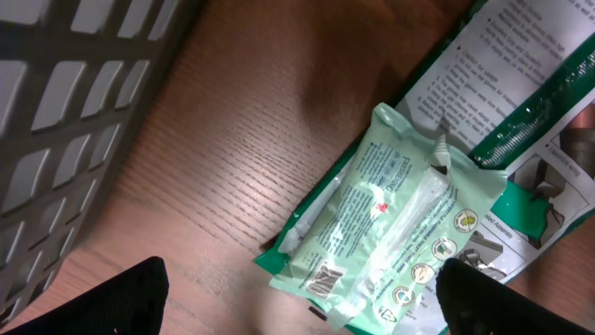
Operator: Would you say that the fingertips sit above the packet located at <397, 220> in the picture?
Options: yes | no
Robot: no
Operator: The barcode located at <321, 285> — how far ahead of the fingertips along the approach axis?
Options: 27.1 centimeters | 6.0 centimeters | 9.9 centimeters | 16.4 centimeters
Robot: 6.0 centimeters
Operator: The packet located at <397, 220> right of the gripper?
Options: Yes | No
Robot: Yes
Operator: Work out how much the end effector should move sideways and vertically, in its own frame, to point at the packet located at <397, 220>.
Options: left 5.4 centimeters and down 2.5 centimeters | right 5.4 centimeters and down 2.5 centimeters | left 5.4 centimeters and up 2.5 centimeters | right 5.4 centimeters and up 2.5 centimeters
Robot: right 5.4 centimeters and down 2.5 centimeters
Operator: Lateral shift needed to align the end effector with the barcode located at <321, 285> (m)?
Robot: Right 0.014 meters
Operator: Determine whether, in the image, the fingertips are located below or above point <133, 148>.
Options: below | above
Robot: below
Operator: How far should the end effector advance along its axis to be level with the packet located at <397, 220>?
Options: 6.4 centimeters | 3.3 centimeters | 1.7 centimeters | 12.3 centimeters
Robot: 6.4 centimeters
